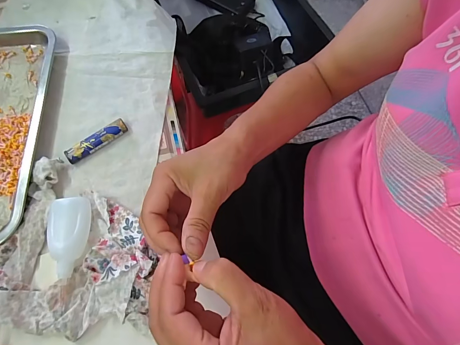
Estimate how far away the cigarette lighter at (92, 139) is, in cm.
36.0
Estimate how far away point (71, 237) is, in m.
0.29
